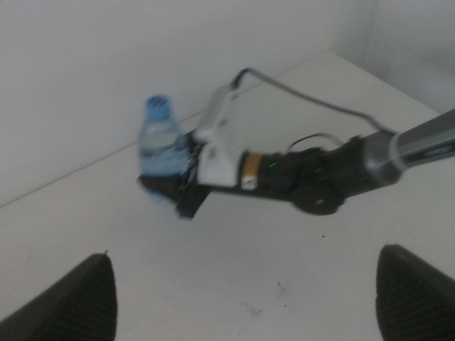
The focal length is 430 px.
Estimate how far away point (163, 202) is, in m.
0.669
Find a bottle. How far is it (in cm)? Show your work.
Location: (163, 142)
Edges: (164, 96), (164, 175)
Size in the image = 175 - 96 = 79 px
Real size ≈ 10.3 cm
Depth = focal length × real size / size in the image = 430 × 10.3 / 79 = 56.1 cm
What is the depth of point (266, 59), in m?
0.853
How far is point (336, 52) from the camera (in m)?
0.993
